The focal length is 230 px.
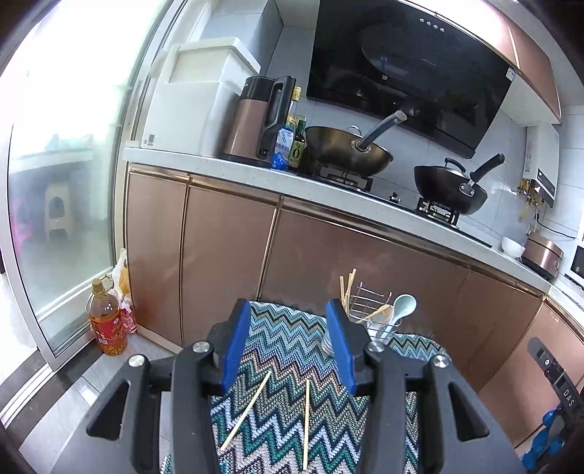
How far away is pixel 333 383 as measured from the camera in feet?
1.271

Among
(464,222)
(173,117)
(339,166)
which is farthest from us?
(464,222)

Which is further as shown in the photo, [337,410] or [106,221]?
[106,221]

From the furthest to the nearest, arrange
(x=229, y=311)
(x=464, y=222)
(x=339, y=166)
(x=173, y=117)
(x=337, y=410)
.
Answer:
(x=464, y=222), (x=339, y=166), (x=229, y=311), (x=173, y=117), (x=337, y=410)

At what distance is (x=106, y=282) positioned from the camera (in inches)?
24.62

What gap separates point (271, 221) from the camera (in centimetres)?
54.4

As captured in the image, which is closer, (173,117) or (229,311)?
(173,117)

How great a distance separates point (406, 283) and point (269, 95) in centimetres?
61.8

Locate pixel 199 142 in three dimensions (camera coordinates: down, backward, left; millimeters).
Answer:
(-270, -509, 234)

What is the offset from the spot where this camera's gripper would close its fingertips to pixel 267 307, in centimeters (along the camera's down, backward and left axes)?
(13.0, -44.7, 5.7)

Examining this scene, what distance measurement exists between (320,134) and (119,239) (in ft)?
3.000

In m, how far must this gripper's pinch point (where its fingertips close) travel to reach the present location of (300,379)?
0.343

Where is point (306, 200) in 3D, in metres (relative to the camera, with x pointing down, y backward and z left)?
(-0.104, -0.514, -0.040)

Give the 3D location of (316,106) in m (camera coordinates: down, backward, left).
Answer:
(-0.673, -0.932, -0.133)

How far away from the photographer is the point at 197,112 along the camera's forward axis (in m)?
0.483

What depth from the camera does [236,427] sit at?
257 millimetres

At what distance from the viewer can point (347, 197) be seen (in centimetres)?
49.0

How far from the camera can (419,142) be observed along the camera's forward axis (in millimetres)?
893

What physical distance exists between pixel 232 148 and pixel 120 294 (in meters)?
0.737

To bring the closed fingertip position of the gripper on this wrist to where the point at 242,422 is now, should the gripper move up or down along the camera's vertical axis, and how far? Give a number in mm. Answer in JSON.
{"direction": "down", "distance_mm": 248}

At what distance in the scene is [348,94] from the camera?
82.6 cm

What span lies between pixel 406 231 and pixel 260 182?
368mm

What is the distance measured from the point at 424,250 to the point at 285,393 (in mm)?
463

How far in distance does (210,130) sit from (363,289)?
1.918ft

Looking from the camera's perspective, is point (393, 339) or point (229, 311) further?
point (229, 311)

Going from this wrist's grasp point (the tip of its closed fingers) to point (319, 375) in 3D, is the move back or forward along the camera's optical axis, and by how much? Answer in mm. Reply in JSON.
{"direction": "forward", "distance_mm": 272}

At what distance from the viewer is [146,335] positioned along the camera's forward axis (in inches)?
31.72
